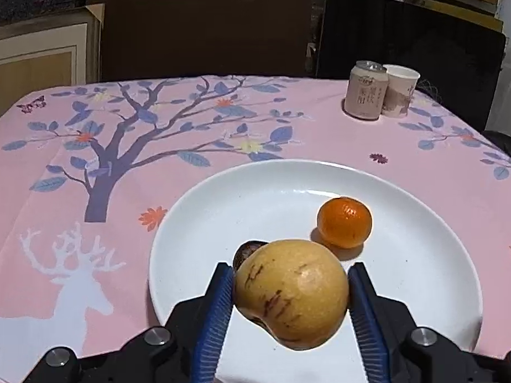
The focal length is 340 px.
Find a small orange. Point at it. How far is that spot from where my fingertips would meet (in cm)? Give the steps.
Where the fingertips would meet: at (288, 277), depth ≈ 13.1 cm
Small orange: at (344, 220), depth ≈ 27.0 cm
Ahead = object depth - fingertip depth = 27.0 - 13.1 = 13.9 cm
Right of the fingertips ≈ 4.5 cm
Down from the fingertips ≈ -1.0 cm
Straight-line distance = √(ahead² + right² + down²) = √(13.9² + 4.5² + (-1.0)²) = 14.6 cm
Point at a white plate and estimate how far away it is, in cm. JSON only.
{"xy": [412, 255], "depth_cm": 29.5}
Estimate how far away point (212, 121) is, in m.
0.478
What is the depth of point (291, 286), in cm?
10.3
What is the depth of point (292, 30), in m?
1.263
